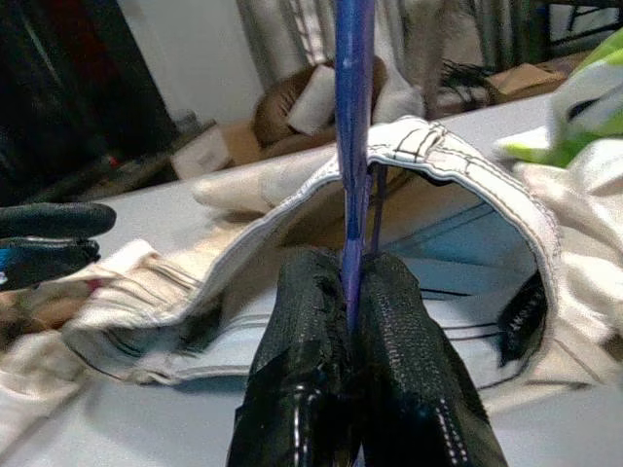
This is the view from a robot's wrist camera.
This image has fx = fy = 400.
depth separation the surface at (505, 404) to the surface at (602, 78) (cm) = 7.1
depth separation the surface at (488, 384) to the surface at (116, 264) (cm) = 17.3
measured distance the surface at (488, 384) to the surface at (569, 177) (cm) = 18.6
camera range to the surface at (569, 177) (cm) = 29.9
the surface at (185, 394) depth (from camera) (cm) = 28.8
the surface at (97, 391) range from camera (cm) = 32.6
